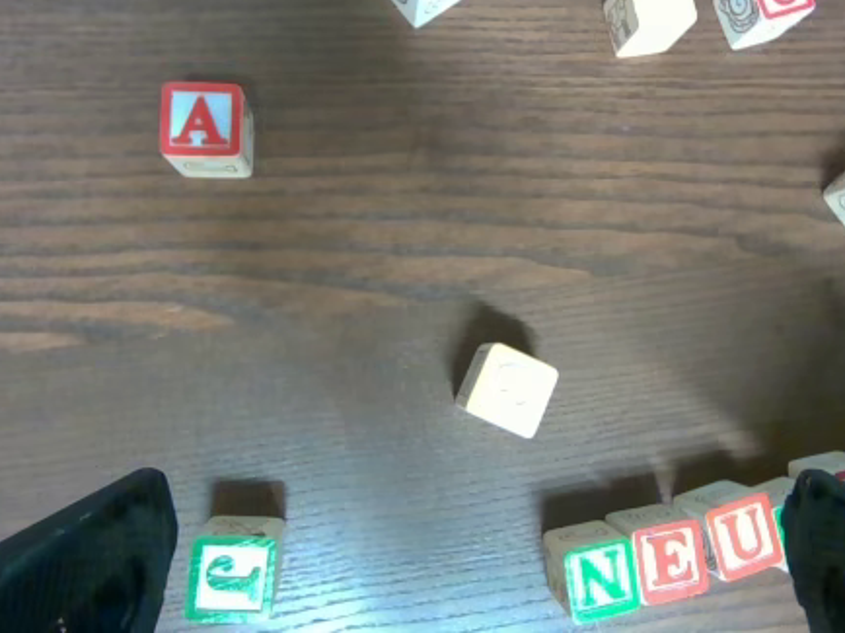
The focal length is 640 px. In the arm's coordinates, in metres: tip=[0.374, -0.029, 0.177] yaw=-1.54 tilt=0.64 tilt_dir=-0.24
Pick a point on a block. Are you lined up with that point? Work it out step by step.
Block: pixel (766, 0)
Going straight down, the gripper lands at: (388, 424)
Gap right in the image ≈ 0.171 m
Gap up in the image ≈ 0.200 m
Image right, in the arm's axes = (cos(yaw), sin(yaw)) = (cos(-1.54), sin(-1.54)) = (0.031, -1.000)
Image up, in the arm's axes = (-sin(yaw), cos(yaw)) = (1.000, 0.031)
Move = gap right × image right + gap up × image up = 0.171 × (0.031, -1.000) + 0.200 × (1.000, 0.031) = (0.205, -0.165) m
New position = tip + move = (0.374, -0.029) + (0.205, -0.165) = (0.579, -0.194) m
Distance to move = √(0.205² + (-0.165)²) = 0.263 m
Lined up (within 0.02 m)? 0.263 ≥ 0.02, so no
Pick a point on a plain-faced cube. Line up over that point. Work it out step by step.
Plain-faced cube: pixel (649, 8)
Going straight down, the gripper lands at: (388, 424)
Gap right in the image ≈ 0.111 m
Gap up in the image ≈ 0.189 m
Image right, in the arm's axes = (cos(yaw), sin(yaw)) = (cos(-1.54), sin(-1.54)) = (0.031, -1.000)
Image up, in the arm's axes = (-sin(yaw), cos(yaw)) = (1.000, 0.031)
Move = gap right × image right + gap up × image up = 0.111 × (0.031, -1.000) + 0.189 × (1.000, 0.031) = (0.192, -0.105) m
New position = tip + move = (0.374, -0.029) + (0.192, -0.105) = (0.566, -0.134) m
Distance to move = √(0.192² + (-0.105)²) = 0.219 m
Already lined up (within 0.02 m)? 0.219 ≥ 0.02, so no
